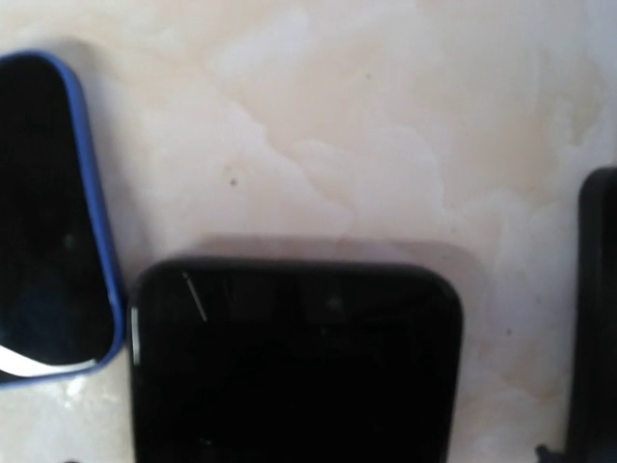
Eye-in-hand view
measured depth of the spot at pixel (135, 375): 9.9 cm
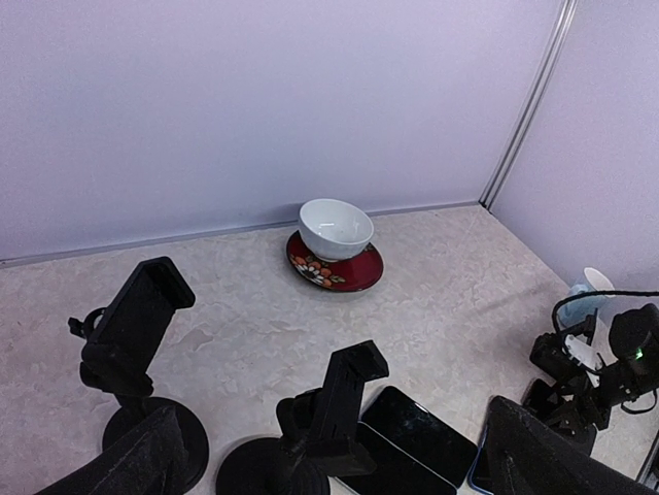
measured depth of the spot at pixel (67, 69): 33.3 cm
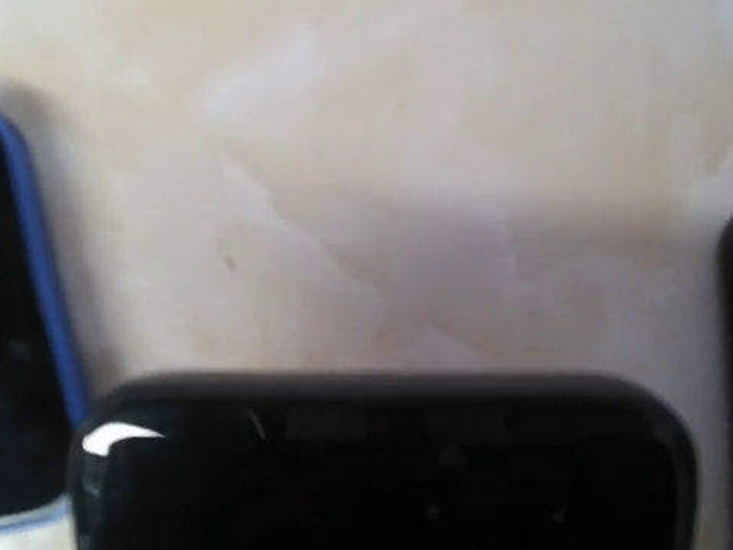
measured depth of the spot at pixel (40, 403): 12.1 cm
